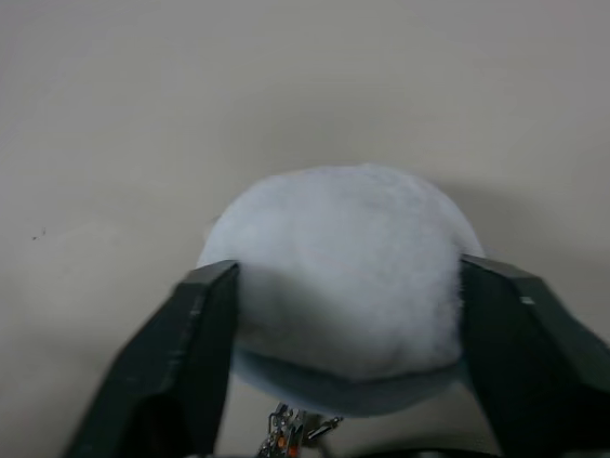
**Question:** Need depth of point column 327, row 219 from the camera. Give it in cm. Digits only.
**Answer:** 9.2

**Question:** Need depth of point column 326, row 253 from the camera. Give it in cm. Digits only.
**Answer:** 8.8

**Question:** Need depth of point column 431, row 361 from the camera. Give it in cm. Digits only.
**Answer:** 8.5

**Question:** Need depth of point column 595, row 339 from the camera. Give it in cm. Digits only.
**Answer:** 6.7

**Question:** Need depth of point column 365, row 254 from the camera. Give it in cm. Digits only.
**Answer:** 8.7

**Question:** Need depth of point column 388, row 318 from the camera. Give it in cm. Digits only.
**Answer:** 8.5

